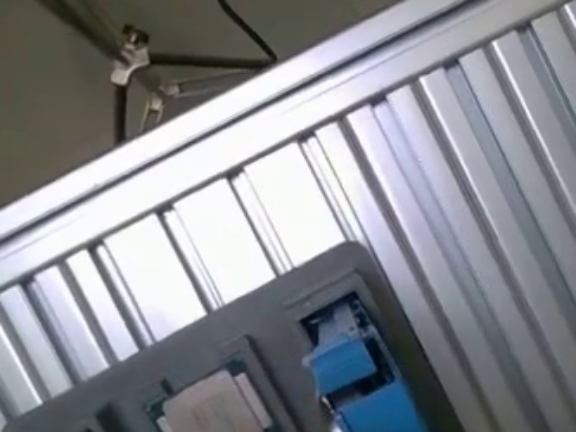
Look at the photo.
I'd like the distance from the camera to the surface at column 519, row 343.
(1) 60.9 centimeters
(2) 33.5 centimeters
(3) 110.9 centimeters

2

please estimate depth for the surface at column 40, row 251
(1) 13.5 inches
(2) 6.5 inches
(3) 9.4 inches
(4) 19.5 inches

1

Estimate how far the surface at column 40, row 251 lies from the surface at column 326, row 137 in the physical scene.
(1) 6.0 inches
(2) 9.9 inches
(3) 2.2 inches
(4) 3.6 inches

1

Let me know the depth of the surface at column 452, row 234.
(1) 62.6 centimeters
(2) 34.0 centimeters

2

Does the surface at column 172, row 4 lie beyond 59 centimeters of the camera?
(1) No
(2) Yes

2

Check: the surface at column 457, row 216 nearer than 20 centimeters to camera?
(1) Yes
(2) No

2

